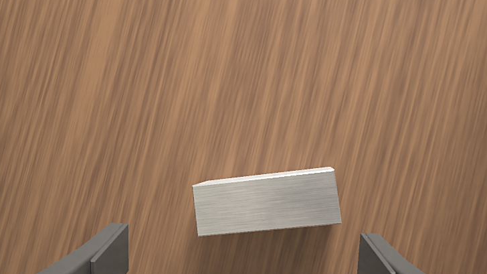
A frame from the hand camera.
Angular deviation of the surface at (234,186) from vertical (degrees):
90 deg
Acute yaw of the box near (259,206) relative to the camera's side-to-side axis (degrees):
7 deg
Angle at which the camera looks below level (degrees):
80 deg
